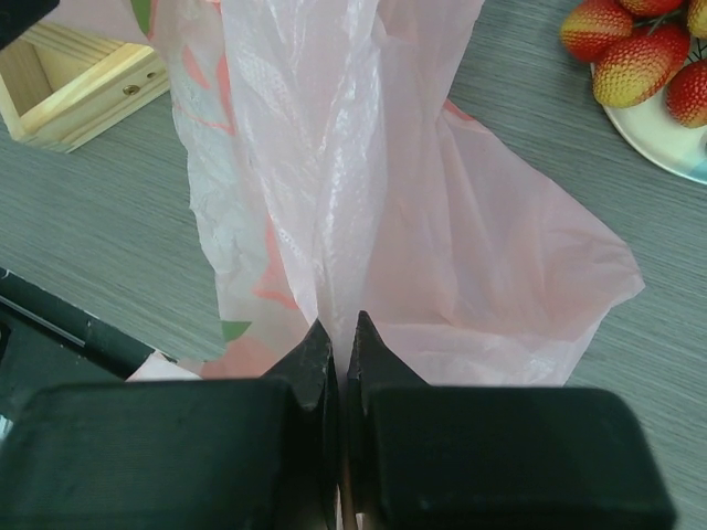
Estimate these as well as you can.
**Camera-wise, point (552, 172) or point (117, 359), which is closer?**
point (552, 172)

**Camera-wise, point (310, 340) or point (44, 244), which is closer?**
point (310, 340)

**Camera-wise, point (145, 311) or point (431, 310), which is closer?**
point (431, 310)

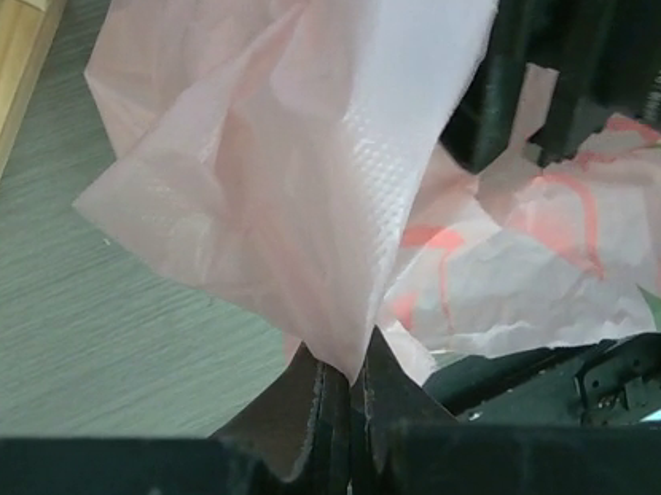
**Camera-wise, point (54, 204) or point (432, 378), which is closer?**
point (54, 204)

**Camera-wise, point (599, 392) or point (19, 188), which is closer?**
point (19, 188)

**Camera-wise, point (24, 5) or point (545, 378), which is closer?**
point (24, 5)

